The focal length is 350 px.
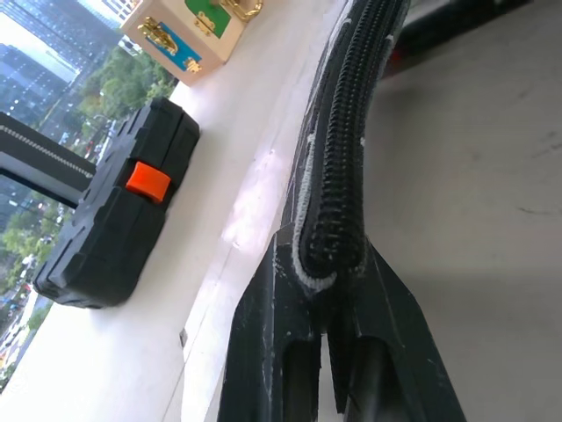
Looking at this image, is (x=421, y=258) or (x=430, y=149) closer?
(x=421, y=258)

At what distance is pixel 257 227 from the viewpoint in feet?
0.72

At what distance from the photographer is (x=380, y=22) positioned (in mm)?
84

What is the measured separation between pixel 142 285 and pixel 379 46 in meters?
0.27

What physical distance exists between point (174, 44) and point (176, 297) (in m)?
0.34

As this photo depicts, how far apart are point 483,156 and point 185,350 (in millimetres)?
186

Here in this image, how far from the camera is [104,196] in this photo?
302mm

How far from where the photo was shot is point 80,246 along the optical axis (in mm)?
273

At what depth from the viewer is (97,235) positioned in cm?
27.8

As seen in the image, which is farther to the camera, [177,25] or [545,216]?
[177,25]

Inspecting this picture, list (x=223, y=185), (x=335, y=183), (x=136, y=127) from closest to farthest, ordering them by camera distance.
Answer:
(x=335, y=183) < (x=223, y=185) < (x=136, y=127)

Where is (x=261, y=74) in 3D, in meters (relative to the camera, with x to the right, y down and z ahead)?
(-0.021, -0.141, 0.348)

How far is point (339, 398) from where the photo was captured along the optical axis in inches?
2.68

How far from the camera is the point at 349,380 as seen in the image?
6.4cm

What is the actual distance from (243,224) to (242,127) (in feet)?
0.39

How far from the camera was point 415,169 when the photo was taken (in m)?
0.16

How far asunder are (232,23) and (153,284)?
0.35 metres

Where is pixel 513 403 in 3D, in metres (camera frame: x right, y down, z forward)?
(0.063, 0.051, 0.094)

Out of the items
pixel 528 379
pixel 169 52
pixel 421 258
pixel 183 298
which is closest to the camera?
pixel 528 379

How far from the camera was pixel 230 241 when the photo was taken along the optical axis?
0.23 m

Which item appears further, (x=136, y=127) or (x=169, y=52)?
(x=169, y=52)

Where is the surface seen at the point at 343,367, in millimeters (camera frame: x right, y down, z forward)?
(12, 29, 65)

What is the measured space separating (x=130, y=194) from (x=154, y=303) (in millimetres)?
98
